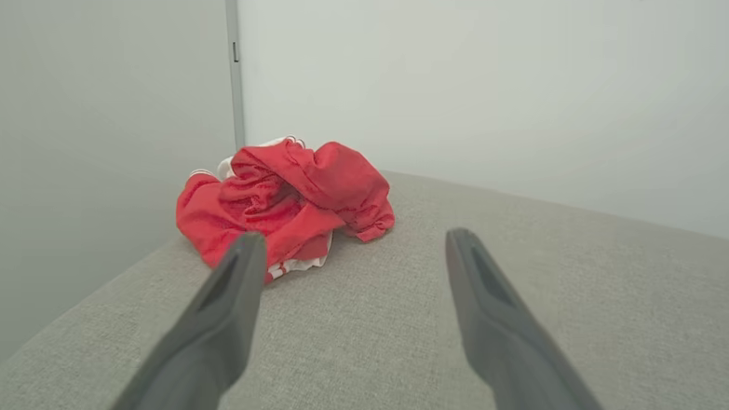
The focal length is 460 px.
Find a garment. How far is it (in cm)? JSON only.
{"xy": [290, 201], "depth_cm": 37.1}
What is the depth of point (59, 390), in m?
0.286
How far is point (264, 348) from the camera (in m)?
0.305
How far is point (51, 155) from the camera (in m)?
0.567
